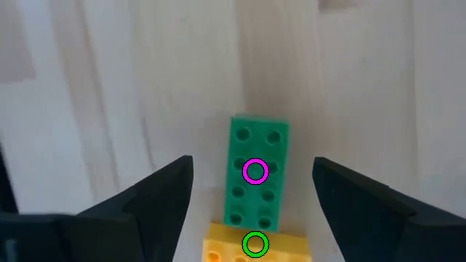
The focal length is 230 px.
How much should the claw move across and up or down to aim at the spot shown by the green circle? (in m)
right by 0.003 and down by 0.056
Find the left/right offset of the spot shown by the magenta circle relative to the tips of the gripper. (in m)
right by 0.002
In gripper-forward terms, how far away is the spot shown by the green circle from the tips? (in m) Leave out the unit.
0.009
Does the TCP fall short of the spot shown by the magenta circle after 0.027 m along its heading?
No.
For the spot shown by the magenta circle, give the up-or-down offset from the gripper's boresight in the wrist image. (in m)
down by 0.010
